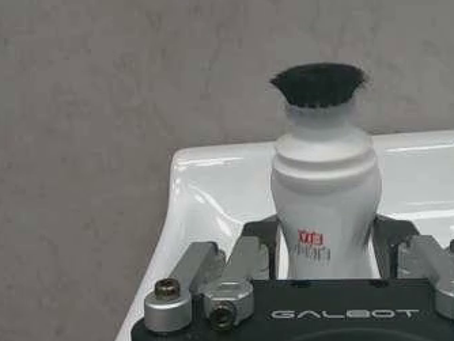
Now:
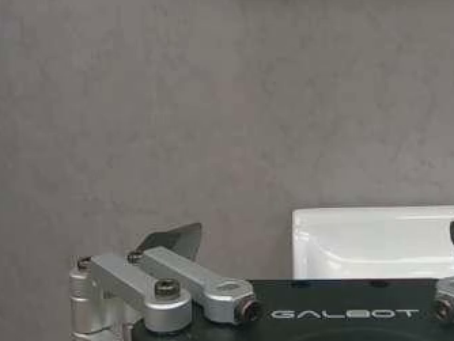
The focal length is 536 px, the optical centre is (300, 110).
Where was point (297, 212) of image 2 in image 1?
[181, 153]
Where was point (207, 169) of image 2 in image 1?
[36, 91]
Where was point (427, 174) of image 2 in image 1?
[390, 83]
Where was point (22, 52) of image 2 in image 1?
out of view
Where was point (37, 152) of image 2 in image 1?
out of view
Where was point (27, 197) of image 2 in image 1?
out of view
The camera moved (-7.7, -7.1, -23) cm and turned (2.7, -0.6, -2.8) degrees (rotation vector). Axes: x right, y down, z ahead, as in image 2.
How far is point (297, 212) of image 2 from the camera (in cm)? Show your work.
Match in image 1: (181, 153)
Lens distortion: small
Without the rotation = (181, 153) rotated by (-2.7, 0.6, 2.8) degrees = (184, 173)
Shift in x = 184 - 297 = -113 px
Pixels from centre = 184 - 300 = -116 px
Depth = (focal length * move right - pixels from centre * move ahead) / shift = (536 * (-7.7) - (-116) * (-23)) / (-113) = (-4127.2 - 2668) / (-113) = -6795.2 / (-113) = 60.1 cm
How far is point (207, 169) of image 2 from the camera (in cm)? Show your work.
Match in image 1: (36, 91)
Lens distortion: small
Without the rotation = (36, 91) rotated by (-2.7, 0.6, 2.8) degrees = (44, 104)
Shift in x = 44 - 207 = -163 px
Pixels from centre = 44 - 300 = -256 px
Depth = (focal length * move right - pixels from centre * move ahead) / shift = (536 * (-7.7) - (-256) * (-23)) / (-163) = (-4127.2 - 5888) / (-163) = -10015.2 / (-163) = 61.4 cm
